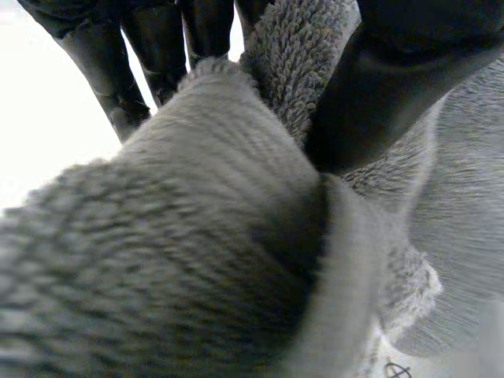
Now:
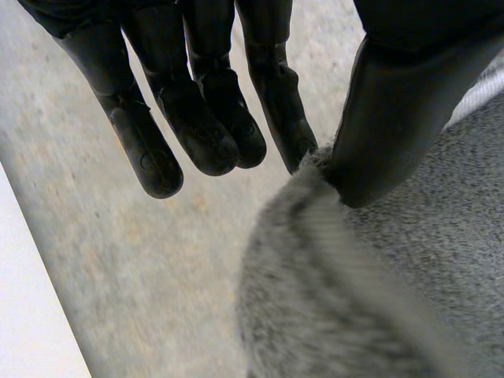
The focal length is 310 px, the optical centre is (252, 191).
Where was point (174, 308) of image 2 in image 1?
out of view
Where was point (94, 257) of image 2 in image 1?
out of view
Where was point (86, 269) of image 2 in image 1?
out of view
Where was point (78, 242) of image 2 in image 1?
out of view
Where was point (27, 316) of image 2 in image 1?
out of view
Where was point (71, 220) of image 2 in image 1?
out of view
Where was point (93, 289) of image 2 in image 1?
out of view
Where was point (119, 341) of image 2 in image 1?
out of view
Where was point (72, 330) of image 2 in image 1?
out of view
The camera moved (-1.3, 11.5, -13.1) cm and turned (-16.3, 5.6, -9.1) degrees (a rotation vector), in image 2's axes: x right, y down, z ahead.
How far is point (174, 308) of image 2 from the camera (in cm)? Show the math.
In image 1: out of view, so can't triangulate
Depth ≈ 61.3 cm
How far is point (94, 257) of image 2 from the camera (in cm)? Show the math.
In image 1: out of view, so can't triangulate
Depth ≈ 60.3 cm
